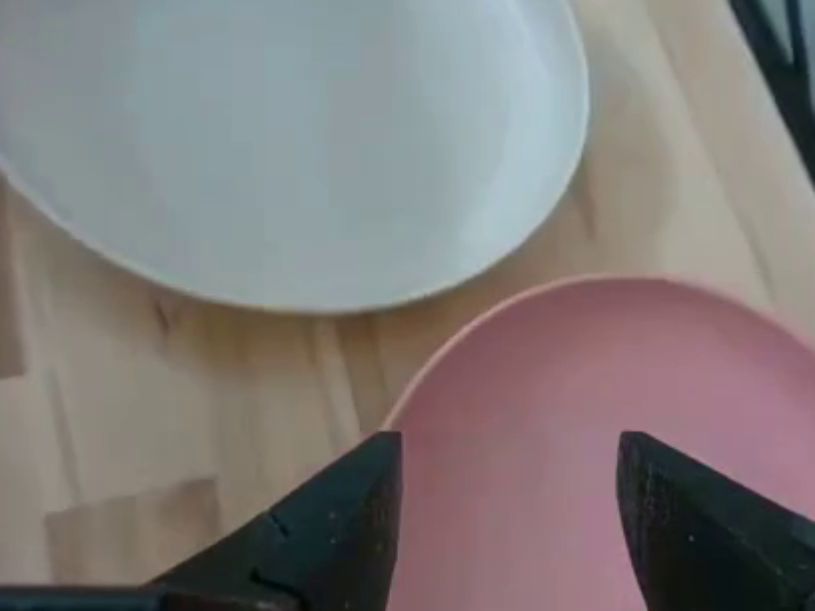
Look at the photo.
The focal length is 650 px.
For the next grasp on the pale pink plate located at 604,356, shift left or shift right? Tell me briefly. Right, I think.
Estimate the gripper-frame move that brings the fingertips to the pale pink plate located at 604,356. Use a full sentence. Move 4.1 cm to the right, 2.6 cm down and 12.1 cm forward.
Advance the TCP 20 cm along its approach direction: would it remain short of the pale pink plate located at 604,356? No
